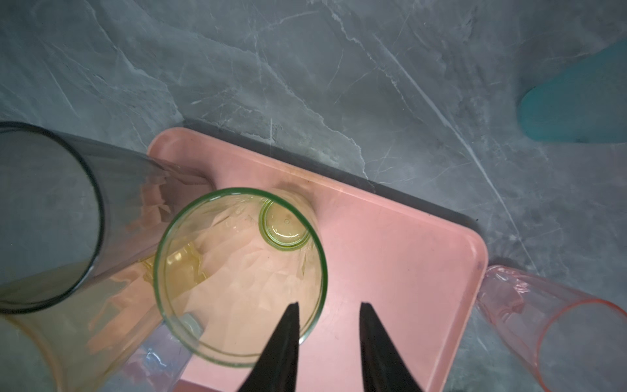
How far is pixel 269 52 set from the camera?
0.765 feet

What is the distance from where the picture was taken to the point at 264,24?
0.758 feet

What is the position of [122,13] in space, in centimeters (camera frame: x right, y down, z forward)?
(-20.9, -17.1, 22.7)

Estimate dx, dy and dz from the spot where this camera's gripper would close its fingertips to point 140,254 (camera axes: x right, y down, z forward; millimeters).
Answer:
(-112, -15, 39)

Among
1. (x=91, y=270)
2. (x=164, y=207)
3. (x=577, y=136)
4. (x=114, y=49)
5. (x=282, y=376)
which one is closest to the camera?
(x=282, y=376)

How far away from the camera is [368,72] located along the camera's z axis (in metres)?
0.237

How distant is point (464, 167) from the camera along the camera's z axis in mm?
247

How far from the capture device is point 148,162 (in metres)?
0.149

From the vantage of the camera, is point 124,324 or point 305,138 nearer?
point 124,324

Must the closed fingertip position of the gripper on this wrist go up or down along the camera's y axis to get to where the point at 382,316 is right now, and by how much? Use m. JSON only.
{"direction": "down", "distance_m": 0.084}

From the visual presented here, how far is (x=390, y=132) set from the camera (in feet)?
0.796

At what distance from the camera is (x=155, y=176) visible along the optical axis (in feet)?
0.478

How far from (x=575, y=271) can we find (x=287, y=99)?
382 mm

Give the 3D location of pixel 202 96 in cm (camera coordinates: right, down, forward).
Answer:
(-13.0, -9.5, 23.5)

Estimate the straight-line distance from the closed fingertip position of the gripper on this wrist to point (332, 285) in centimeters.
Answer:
16.3

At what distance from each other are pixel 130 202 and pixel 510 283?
312mm

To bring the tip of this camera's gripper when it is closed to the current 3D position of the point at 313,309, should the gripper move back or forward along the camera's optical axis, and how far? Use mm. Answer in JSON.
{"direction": "forward", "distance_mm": 21}

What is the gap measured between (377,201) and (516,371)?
0.261m

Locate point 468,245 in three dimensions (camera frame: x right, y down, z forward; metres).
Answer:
(0.165, 0.058, 0.250)

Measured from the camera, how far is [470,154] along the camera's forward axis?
0.246 metres

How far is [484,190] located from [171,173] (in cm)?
31.1

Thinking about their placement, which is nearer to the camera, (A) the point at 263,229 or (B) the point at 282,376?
(B) the point at 282,376

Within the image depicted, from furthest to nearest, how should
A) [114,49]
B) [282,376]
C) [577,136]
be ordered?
[114,49], [577,136], [282,376]

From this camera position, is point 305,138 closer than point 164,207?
No

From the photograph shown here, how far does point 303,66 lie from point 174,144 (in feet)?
0.517

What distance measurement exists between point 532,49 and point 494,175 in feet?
0.438

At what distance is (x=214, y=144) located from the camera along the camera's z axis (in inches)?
9.17
